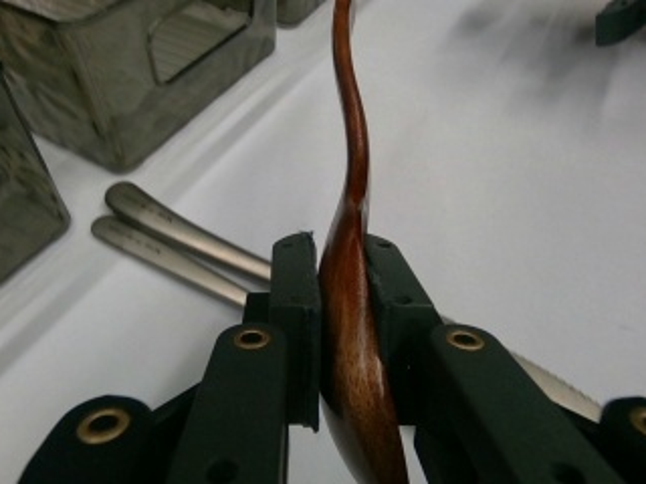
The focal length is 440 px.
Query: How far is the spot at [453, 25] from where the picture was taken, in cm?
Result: 34.0 centimeters
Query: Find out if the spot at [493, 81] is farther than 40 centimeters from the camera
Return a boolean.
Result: false
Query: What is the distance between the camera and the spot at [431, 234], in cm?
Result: 21.2 centimeters
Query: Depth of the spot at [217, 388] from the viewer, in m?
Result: 0.059 meters
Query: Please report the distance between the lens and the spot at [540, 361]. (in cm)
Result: 17.8 centimeters
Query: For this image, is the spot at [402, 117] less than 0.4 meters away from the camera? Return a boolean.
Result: true
